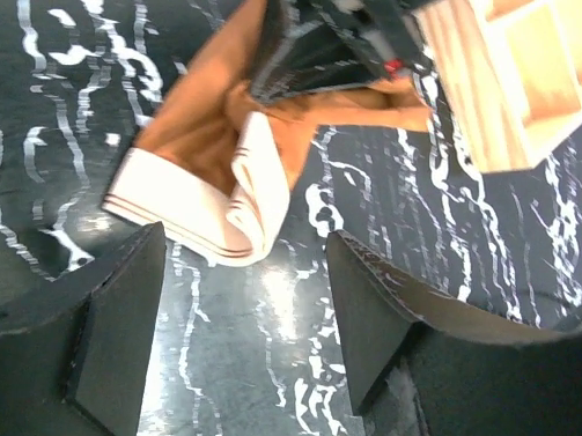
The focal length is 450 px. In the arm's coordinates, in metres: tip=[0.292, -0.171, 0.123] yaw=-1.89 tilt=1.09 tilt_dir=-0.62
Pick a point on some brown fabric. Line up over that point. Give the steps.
Brown fabric: pixel (194, 128)
Where the gripper would land: (144, 239)
Error right in the image: about 0.020 m
Error up in the image: about 0.061 m
Image right, in the arm's axes = (cos(yaw), sin(yaw)) = (cos(-1.89), sin(-1.89)) = (-0.314, -0.949)
Image up, in the arm's axes = (-sin(yaw), cos(yaw)) = (0.949, -0.314)
Move = error right * image right + error up * image up = 0.020 * (-0.314, -0.949) + 0.061 * (0.949, -0.314) = (0.052, -0.038) m
New position = tip + move = (0.292, -0.171) + (0.052, -0.038) = (0.344, -0.209) m
Length of the move = sqrt(0.052^2 + (-0.038)^2) = 0.064 m
Lined up already (within 0.02 m)? 0.064 >= 0.02, so no
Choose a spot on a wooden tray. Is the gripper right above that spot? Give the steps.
Wooden tray: pixel (525, 42)
Where the gripper would land: (144, 239)
Error right in the image: about 0.347 m
Error up in the image: about 0.193 m
Image right, in the arm's axes = (cos(yaw), sin(yaw)) = (cos(-1.89), sin(-1.89)) = (-0.314, -0.949)
Image up, in the arm's axes = (-sin(yaw), cos(yaw)) = (0.949, -0.314)
Move = error right * image right + error up * image up = 0.347 * (-0.314, -0.949) + 0.193 * (0.949, -0.314) = (0.074, -0.390) m
New position = tip + move = (0.292, -0.171) + (0.074, -0.390) = (0.366, -0.561) m
Length of the move = sqrt(0.074^2 + (-0.390)^2) = 0.397 m
Lined up (within 0.02 m)? 0.397 >= 0.02, so no
